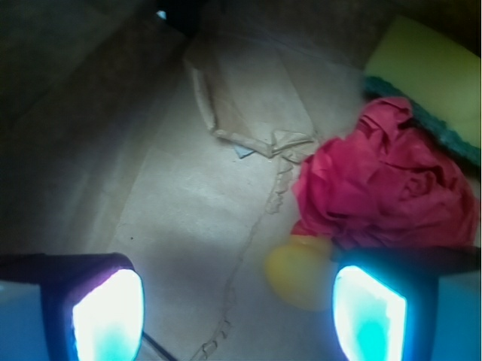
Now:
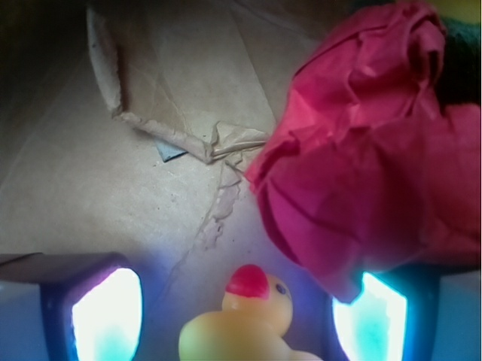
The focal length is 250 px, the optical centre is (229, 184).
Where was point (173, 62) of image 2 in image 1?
[240, 90]
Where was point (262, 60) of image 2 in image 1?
[301, 83]
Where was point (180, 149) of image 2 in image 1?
[250, 149]
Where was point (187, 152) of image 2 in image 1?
[255, 151]
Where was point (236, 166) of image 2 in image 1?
[289, 158]
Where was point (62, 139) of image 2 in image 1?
[171, 148]
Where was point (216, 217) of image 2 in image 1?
[278, 192]
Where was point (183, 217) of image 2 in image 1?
[256, 193]
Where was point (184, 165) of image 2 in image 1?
[253, 159]
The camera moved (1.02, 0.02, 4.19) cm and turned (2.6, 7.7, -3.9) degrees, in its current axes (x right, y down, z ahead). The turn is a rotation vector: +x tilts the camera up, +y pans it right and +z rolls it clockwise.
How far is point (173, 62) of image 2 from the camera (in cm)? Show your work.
Match in image 1: (240, 90)
Lens distortion: small
Without the rotation = (240, 90) rotated by (-2.6, -7.7, 3.9) degrees = (212, 102)
Shift in y = 102 - 62 = 40 px
Pixels from centre = 102 - 184 = -82 px
Depth = (focal length * move down - pixels from centre * move ahead) / shift = (250 * 0.02 - (-82) * 4.19) / 40 = (5 - (-343.58)) / 40 = 348.58 / 40 = 8.7 cm
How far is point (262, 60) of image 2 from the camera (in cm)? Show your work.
Match in image 1: (301, 83)
Lens distortion: small
Without the rotation = (301, 83) rotated by (-2.6, -7.7, 3.9) degrees = (271, 103)
Shift in y = 103 - 60 = 43 px
Pixels from centre = 103 - 184 = -81 px
Depth = (focal length * move down - pixels from centre * move ahead) / shift = (250 * 0.02 - (-81) * 4.19) / 43 = (5 - (-339.39)) / 43 = 344.39 / 43 = 8.0 cm
